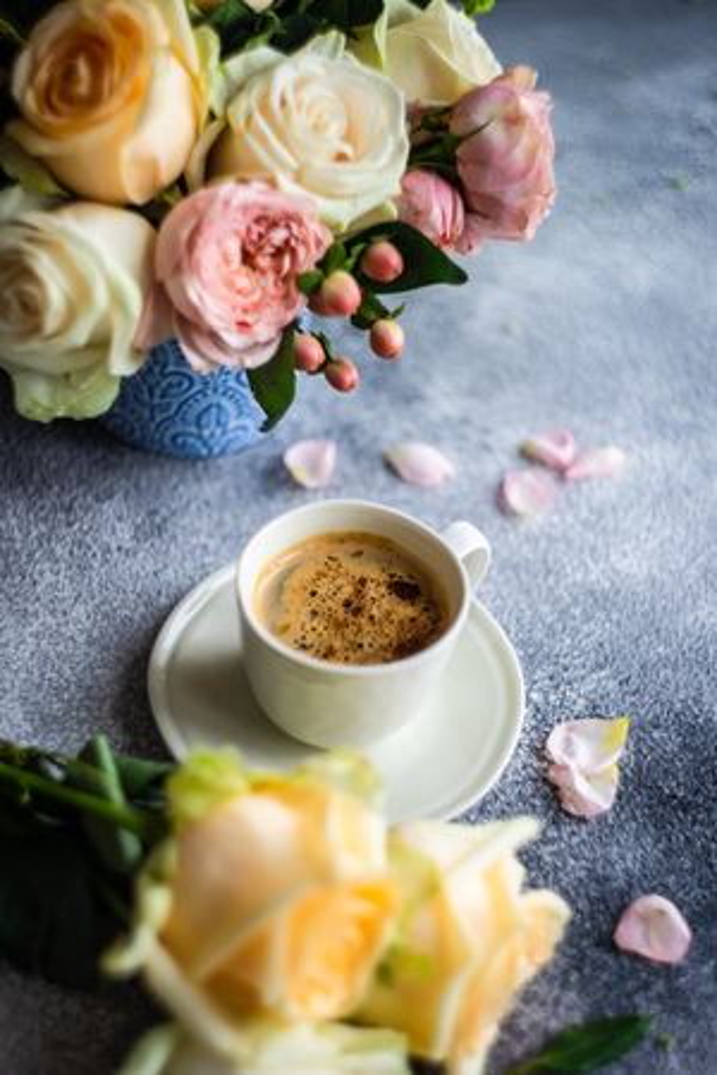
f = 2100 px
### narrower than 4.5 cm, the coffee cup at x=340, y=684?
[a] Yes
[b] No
b

